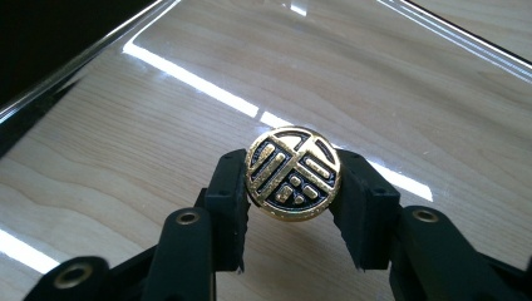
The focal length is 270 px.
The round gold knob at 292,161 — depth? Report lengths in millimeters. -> Close to 89 millimeters.
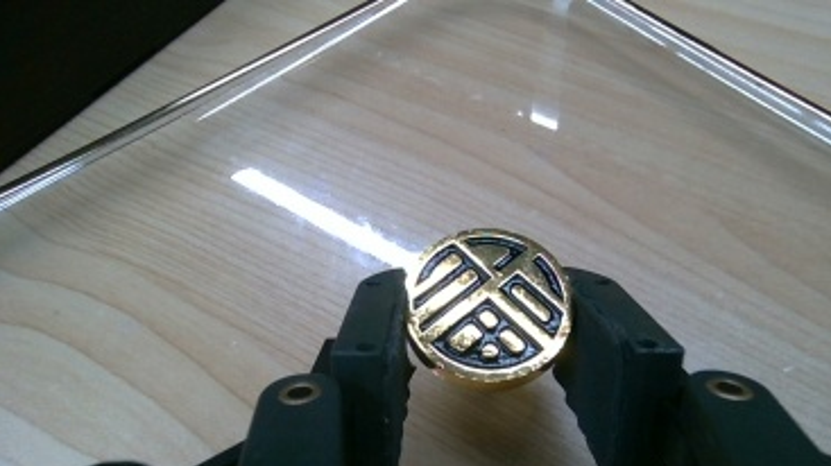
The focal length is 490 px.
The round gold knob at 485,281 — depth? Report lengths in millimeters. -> Close to 90 millimeters.
